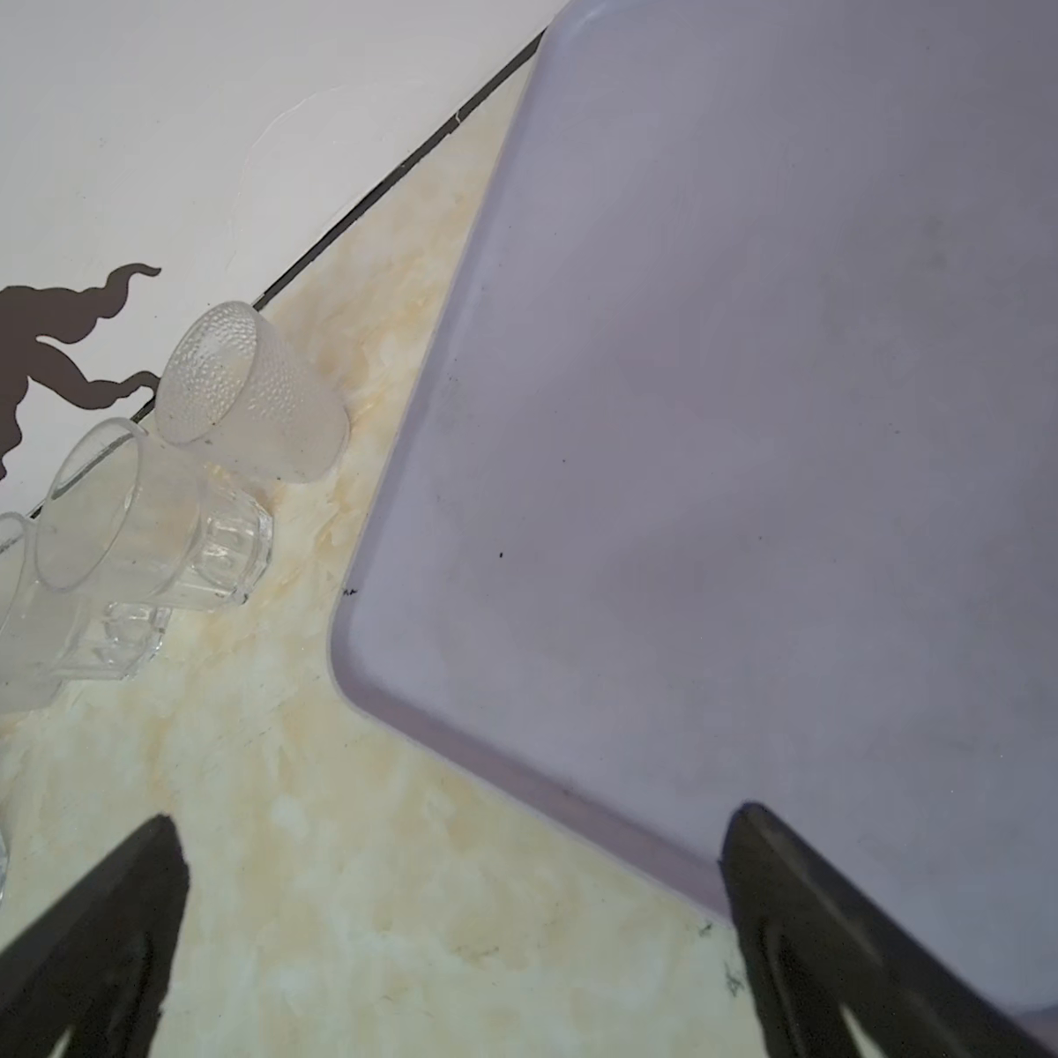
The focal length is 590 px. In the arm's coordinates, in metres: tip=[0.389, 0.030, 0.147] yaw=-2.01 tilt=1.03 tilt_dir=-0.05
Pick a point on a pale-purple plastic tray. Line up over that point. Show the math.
Pale-purple plastic tray: pixel (804, 531)
Going straight down, the gripper lands at: (659, 822)
Gap right in the picture ≈ 0.061 m
Gap up in the picture ≈ 0.082 m
Picture right, in the arm's axes = (cos(yaw), sin(yaw)) = (cos(-2.01), sin(-2.01)) = (-0.425, -0.905)
Picture up, in the arm's axes = (-sin(yaw), cos(yaw)) = (0.905, -0.425)
Move = gap right * picture right + gap up * picture up = 0.061 * (-0.425, -0.905) + 0.082 * (0.905, -0.425) = (0.048, -0.090) m
Goal = tip + move = (0.389, 0.030) + (0.048, -0.090) = (0.437, -0.060) m
Distance to move = sqrt(0.048^2 + (-0.090)^2) = 0.102 m
Lined up before the move (within 0.02 m)? 0.102 >= 0.02, so no
